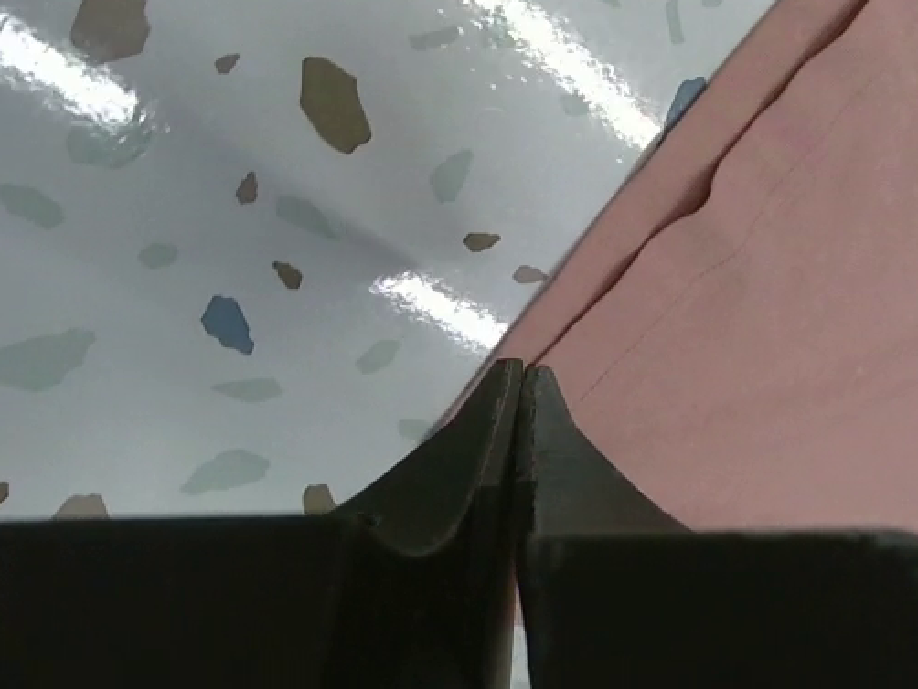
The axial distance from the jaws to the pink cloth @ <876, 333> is 0.056 m.
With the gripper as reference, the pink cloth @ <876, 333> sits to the right.
